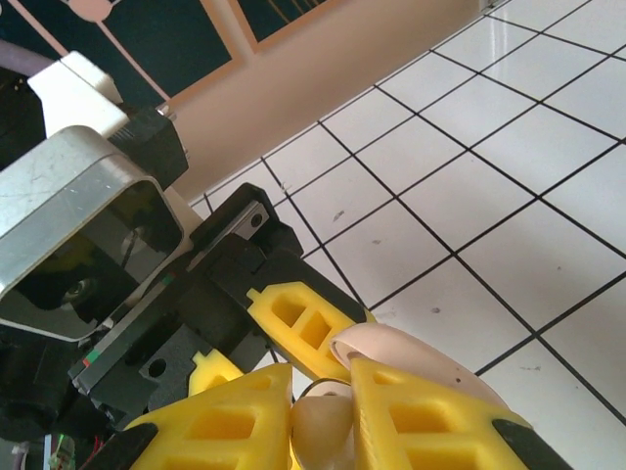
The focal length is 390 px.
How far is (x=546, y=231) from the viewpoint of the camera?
351mm

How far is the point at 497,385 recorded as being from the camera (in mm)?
295

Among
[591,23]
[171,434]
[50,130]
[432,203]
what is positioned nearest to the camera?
[171,434]

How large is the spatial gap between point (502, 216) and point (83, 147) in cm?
37.5

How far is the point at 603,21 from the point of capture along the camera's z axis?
481 millimetres

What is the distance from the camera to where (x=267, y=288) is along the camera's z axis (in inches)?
5.07

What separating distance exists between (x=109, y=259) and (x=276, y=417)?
0.057m

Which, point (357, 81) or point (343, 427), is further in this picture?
point (357, 81)

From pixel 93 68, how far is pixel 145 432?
9.4cm

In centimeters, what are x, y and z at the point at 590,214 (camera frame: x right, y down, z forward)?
(25.0, -2.2, 34.5)

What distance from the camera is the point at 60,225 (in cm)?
7.6

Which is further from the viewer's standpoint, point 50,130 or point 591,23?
point 591,23

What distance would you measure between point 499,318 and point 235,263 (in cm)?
27.0

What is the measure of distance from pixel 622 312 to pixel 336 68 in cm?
50.3

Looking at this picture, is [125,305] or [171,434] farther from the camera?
[125,305]

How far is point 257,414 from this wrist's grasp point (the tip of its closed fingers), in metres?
0.029

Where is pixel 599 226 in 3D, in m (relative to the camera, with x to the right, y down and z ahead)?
(0.252, -0.011, 0.336)

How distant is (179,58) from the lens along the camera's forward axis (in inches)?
20.34

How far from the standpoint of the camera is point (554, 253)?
33.7 cm

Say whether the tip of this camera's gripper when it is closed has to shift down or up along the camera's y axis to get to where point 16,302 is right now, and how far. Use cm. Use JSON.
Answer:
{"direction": "up", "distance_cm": 2.2}

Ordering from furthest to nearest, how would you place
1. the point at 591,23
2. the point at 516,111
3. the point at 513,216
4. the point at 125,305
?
the point at 591,23 > the point at 516,111 > the point at 513,216 > the point at 125,305

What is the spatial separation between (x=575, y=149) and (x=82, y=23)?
0.566 metres

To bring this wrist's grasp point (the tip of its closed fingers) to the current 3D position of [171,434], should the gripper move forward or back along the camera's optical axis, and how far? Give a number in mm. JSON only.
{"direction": "back", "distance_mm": 32}

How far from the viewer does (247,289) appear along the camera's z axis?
12.9 cm

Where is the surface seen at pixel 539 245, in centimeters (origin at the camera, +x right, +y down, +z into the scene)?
(20.5, 0.6, 34.6)

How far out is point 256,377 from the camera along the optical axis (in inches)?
3.20

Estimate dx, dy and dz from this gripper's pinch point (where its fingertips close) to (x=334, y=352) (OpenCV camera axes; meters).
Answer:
(0.004, -0.001, 0.020)
